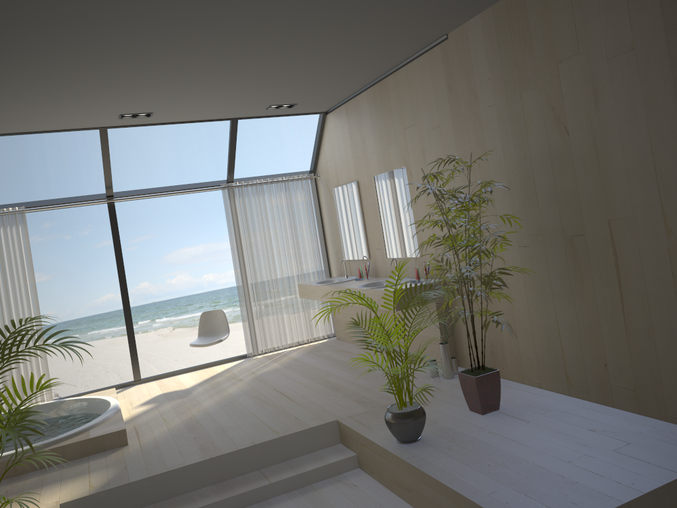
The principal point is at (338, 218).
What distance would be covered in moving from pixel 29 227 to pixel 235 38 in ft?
44.1

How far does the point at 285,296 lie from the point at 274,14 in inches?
163

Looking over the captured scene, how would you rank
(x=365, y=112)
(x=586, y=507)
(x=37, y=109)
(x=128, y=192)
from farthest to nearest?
1. (x=128, y=192)
2. (x=365, y=112)
3. (x=37, y=109)
4. (x=586, y=507)

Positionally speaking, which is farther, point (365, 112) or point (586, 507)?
point (365, 112)

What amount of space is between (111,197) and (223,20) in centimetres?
356

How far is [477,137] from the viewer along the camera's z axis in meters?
4.48

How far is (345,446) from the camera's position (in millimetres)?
4153

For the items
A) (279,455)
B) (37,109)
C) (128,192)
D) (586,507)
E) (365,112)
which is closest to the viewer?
(586,507)

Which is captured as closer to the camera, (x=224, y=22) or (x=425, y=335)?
(x=224, y=22)

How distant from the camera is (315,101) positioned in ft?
20.7

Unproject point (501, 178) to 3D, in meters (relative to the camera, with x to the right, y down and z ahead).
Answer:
(1.20, -0.29, 4.30)

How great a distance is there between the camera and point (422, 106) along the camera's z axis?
5110mm

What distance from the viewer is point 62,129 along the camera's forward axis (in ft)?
19.0

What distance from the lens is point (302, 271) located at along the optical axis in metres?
7.26

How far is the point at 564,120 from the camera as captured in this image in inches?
145

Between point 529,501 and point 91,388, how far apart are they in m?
15.3

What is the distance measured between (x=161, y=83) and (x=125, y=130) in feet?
41.4

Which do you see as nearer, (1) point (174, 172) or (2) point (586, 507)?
(2) point (586, 507)

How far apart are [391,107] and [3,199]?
13007mm

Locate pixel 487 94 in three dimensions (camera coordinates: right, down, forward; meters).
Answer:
(1.10, -0.92, 4.31)

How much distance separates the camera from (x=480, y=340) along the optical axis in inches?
189

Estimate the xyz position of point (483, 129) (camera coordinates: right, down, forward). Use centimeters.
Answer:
(109, -67, 441)

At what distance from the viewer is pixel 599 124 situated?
3.45 m
